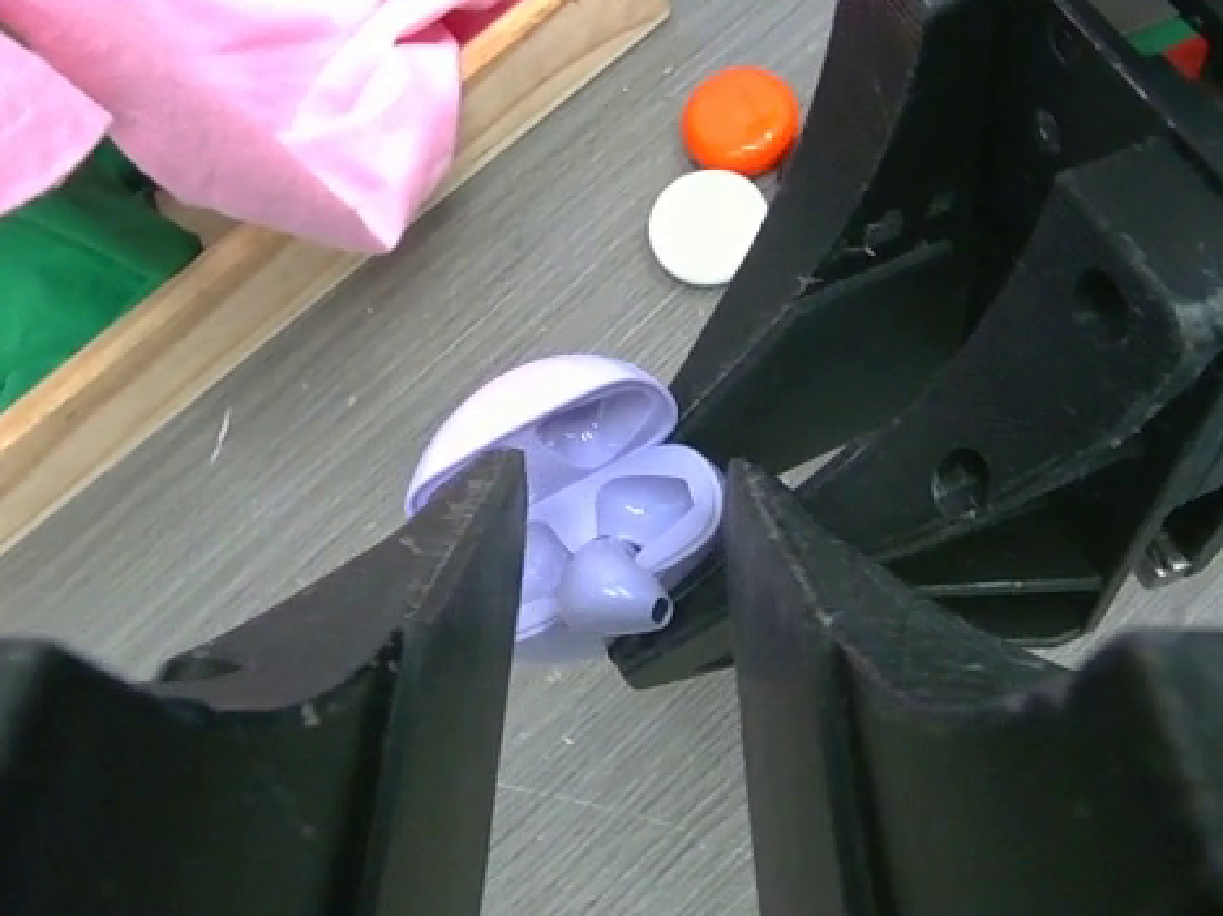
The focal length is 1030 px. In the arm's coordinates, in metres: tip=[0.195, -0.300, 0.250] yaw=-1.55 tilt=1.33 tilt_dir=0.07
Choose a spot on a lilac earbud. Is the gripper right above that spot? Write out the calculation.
Lilac earbud: at (611, 598)
Where the gripper would land: (643, 513)
Error right in the image ≈ -0.001 m
Error up in the image ≈ -0.016 m
Image right, in the arm's axes = (cos(yaw), sin(yaw)) = (cos(-1.55), sin(-1.55)) = (0.021, -1.000)
Image up, in the arm's axes = (-sin(yaw), cos(yaw)) = (1.000, 0.021)
Move = error right · image right + error up · image up = -0.001 · (0.021, -1.000) + (-0.016) · (1.000, 0.021) = (-0.016, 0.001) m
Target = tip + move = (0.195, -0.300) + (-0.016, 0.001) = (0.179, -0.299) m
Distance to move = √((-0.016)² + 0.001²) = 0.016 m
Lined up (within 0.02 m)? 0.016 < 0.02, so yes
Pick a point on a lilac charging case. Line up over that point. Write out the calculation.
Lilac charging case: at (588, 416)
Where the gripper would land: (643, 513)
Error right in the image ≈ -0.008 m
Error up in the image ≈ 0.014 m
Image right, in the arm's axes = (cos(yaw), sin(yaw)) = (cos(-1.55), sin(-1.55)) = (0.021, -1.000)
Image up, in the arm's axes = (-sin(yaw), cos(yaw)) = (1.000, 0.021)
Move = error right · image right + error up · image up = -0.008 · (0.021, -1.000) + 0.014 · (1.000, 0.021) = (0.014, 0.008) m
Target = tip + move = (0.195, -0.300) + (0.014, 0.008) = (0.209, -0.292) m
Distance to move = √(0.014² + 0.008²) = 0.016 m
Lined up before the move (within 0.02 m)? 0.016 < 0.02, so yes
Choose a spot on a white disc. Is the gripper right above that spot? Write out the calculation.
White disc: at (707, 212)
Where the gripper would land: (643, 513)
Error right in the image ≈ -0.009 m, ignoring height (the point only appears right of the landing spot because of the viewpoint)
Error up in the image ≈ 0.184 m
Image right, in the arm's axes = (cos(yaw), sin(yaw)) = (cos(-1.55), sin(-1.55)) = (0.021, -1.000)
Image up, in the arm's axes = (-sin(yaw), cos(yaw)) = (1.000, 0.021)
Move = error right · image right + error up · image up = -0.009 · (0.021, -1.000) + 0.184 · (1.000, 0.021) = (0.184, 0.013) m
Target = tip + move = (0.195, -0.300) + (0.184, 0.013) = (0.379, -0.287) m
Distance to move = √(0.184² + 0.013²) = 0.184 m
Lined up (within 0.02 m)? 0.184 ≥ 0.02, so no
